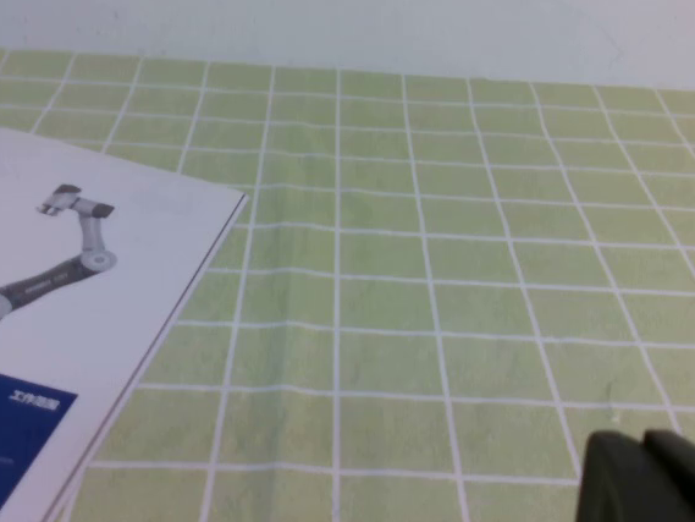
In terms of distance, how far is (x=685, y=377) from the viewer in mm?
342

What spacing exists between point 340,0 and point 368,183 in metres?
0.17

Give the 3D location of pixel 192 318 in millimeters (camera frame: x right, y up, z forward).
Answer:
(-73, -27, 346)

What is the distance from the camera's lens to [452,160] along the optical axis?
1.573 ft

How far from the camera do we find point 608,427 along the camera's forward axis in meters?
0.32

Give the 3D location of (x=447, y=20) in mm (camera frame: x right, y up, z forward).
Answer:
(73, 174, 548)

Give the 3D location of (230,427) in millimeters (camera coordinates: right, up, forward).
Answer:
(-48, -67, 298)

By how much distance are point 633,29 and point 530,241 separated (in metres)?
0.23

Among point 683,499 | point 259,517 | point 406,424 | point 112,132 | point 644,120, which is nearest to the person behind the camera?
point 683,499

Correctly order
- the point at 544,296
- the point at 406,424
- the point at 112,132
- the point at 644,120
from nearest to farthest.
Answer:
the point at 406,424 < the point at 544,296 < the point at 112,132 < the point at 644,120

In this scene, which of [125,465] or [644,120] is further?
[644,120]

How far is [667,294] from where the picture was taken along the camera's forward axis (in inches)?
15.30

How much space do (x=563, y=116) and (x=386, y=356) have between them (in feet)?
0.93

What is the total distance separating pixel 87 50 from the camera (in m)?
0.56

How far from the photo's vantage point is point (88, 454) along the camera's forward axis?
0.28 metres

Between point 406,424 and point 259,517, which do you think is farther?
point 406,424

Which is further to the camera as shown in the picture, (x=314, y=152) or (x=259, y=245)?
(x=314, y=152)

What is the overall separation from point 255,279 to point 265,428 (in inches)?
3.72

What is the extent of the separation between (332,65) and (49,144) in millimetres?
220

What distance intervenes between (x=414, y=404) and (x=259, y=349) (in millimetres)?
74

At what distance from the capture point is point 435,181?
1.504 feet

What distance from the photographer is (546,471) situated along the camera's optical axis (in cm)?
29.5

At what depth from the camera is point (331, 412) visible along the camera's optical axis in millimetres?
309
